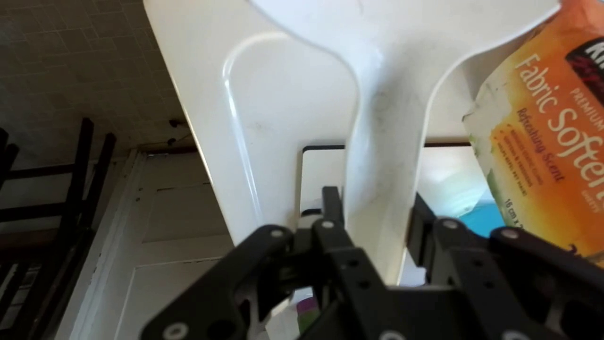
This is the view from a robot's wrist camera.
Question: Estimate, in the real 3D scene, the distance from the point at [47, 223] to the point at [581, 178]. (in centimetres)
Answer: Roughly 150.8 cm.

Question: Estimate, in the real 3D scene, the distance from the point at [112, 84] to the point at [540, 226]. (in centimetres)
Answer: Roughly 141.2 cm.

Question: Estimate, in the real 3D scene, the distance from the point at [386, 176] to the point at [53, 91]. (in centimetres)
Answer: Roughly 150.9 cm.

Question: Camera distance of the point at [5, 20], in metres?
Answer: Roughly 1.094 m.

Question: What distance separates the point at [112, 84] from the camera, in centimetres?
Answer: Roughly 127.6 cm.

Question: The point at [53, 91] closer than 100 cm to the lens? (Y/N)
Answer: N.

